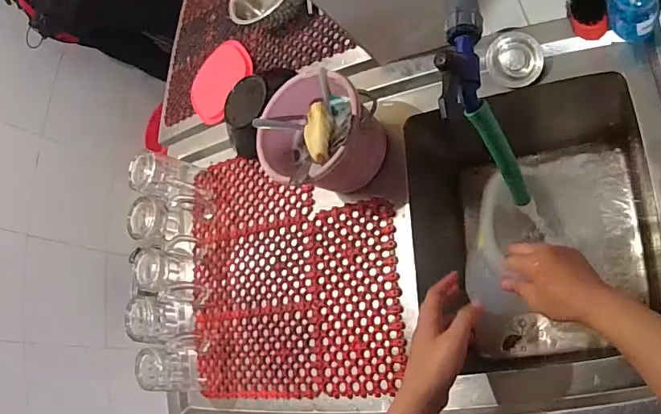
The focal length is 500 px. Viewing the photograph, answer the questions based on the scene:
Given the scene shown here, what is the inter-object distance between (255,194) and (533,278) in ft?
1.774

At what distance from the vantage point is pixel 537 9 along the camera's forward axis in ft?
2.137

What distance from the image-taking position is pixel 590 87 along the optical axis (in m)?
0.837

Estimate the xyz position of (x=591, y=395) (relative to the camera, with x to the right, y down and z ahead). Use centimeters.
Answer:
(32.0, 24.1, 52.8)

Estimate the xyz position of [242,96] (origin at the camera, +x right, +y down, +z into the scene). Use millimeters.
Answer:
(-173, -207, 918)

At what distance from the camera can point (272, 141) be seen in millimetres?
746

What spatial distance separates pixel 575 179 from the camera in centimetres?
83.8

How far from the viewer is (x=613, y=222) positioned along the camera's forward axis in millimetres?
791

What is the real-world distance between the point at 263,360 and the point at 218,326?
122 millimetres

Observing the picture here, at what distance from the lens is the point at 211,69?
3.459ft

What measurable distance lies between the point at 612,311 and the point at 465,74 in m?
0.287

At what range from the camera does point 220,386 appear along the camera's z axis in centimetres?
85.5

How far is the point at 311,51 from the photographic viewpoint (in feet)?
2.993

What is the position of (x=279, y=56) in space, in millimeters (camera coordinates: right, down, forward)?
(-111, -299, 966)

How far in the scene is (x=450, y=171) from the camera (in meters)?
0.954
